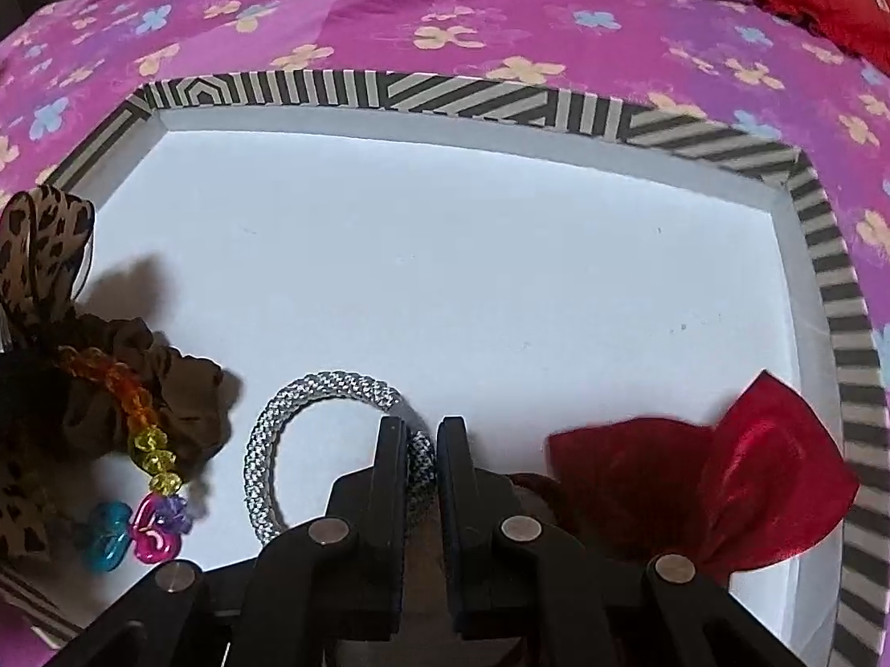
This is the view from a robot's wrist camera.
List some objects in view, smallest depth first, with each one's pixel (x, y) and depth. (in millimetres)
- red bow hair tie: [760, 486]; 93 mm
- silver braided bracelet: [263, 508]; 127 mm

